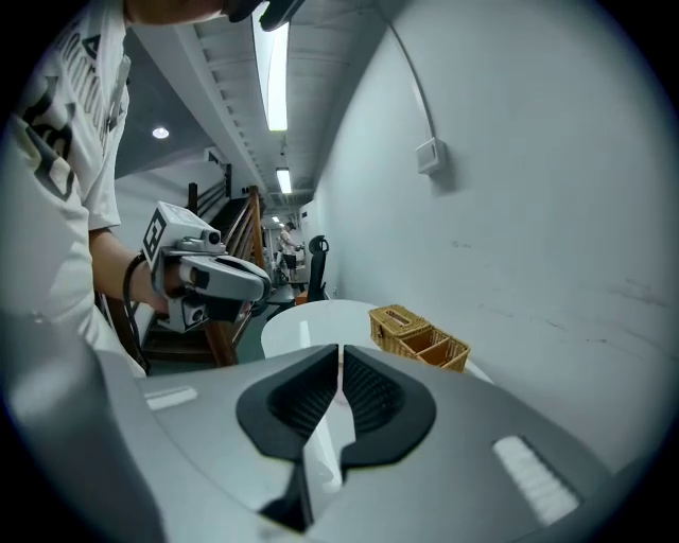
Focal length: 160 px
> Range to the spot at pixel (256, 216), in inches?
120.5 inches
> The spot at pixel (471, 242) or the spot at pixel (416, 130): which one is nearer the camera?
The spot at pixel (471, 242)
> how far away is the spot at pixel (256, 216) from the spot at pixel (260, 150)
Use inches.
53.3 inches
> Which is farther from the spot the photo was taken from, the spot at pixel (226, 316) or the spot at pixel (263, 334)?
The spot at pixel (263, 334)
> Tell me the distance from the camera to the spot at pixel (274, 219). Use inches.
160.9 inches
